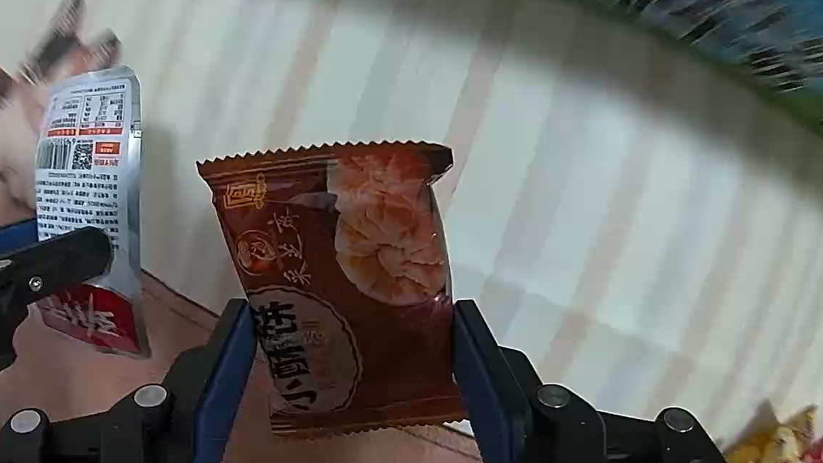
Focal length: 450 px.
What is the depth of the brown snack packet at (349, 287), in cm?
11.4
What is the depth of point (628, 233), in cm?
17.4
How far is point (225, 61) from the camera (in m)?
0.233
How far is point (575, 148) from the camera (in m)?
0.181
